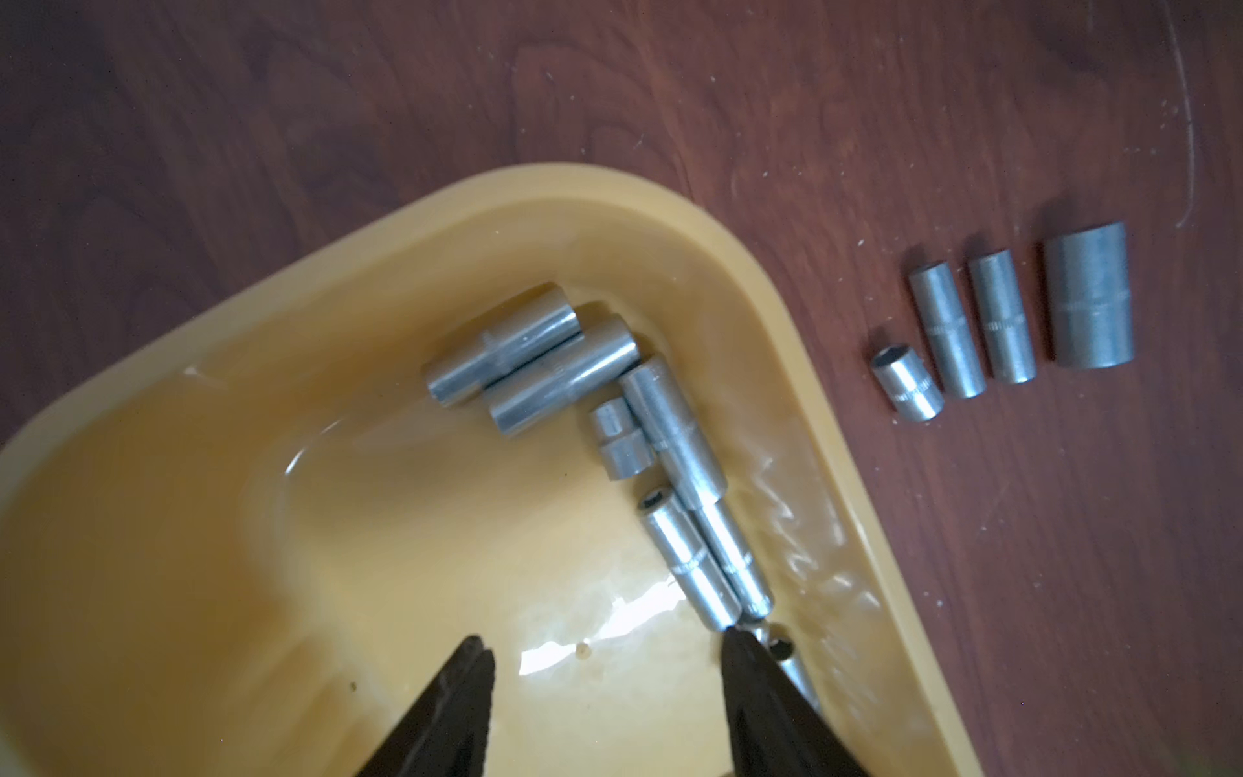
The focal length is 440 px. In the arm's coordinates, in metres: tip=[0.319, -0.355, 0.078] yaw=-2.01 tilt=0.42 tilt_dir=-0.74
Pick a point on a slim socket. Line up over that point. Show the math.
Slim socket: pixel (689, 564)
Where the gripper would land: (593, 530)
Gap right in the picture: about 0.032 m
Gap up in the picture: about -0.010 m
Picture right, in the arm's axes = (cos(yaw), sin(yaw)) = (cos(-2.01), sin(-2.01)) = (-0.425, -0.905)
Picture up, in the arm's axes = (-sin(yaw), cos(yaw)) = (0.905, -0.425)
Move = gap right * picture right + gap up * picture up = 0.032 * (-0.425, -0.905) + (-0.010) * (0.905, -0.425) = (-0.023, -0.025) m
Target = tip + move = (0.319, -0.355) + (-0.023, -0.025) = (0.296, -0.380) m
Distance to move = sqrt((-0.023)^2 + (-0.025)^2) = 0.034 m
Lined up already (within 0.02 m)? 0.034 >= 0.02, so no
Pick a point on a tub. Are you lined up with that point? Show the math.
Tub: pixel (570, 544)
Where the gripper would land: (593, 530)
Gap right in the picture: about -0.008 m
Gap up in the picture: about -0.004 m
Picture right, in the arm's axes = (cos(yaw), sin(yaw)) = (cos(-2.01), sin(-2.01)) = (-0.425, -0.905)
Picture up, in the arm's axes = (-sin(yaw), cos(yaw)) = (0.905, -0.425)
Move = gap right * picture right + gap up * picture up = -0.008 * (-0.425, -0.905) + (-0.004) * (0.905, -0.425) = (0.000, 0.009) m
Target = tip + move = (0.319, -0.355) + (0.000, 0.009) = (0.319, -0.346) m
Distance to move = sqrt(0.000^2 + 0.009^2) = 0.009 m
Lined up (within 0.02 m)? 0.009 < 0.02, so yes
